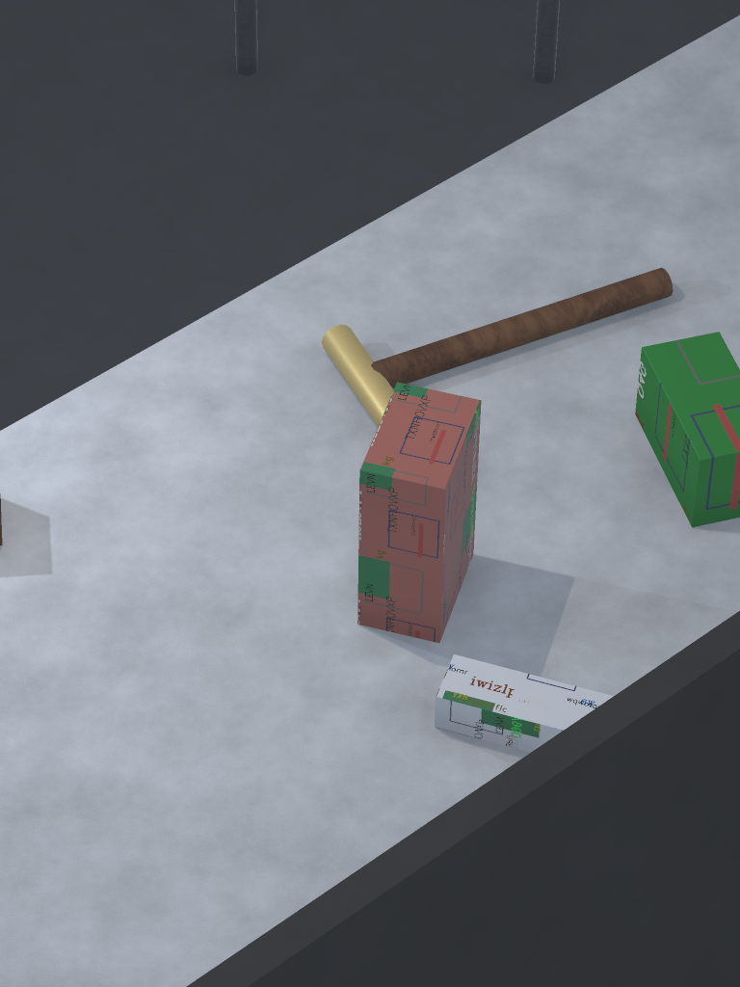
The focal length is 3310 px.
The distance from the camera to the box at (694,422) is 251 centimetres.
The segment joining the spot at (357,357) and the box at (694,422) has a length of 29 centimetres.
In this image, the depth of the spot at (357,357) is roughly 263 centimetres.
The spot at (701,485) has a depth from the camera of 251 centimetres.
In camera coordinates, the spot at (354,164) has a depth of 411 centimetres.
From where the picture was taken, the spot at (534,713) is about 236 centimetres away.
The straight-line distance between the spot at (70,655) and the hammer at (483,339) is 45 centimetres.
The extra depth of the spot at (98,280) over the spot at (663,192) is 114 centimetres.
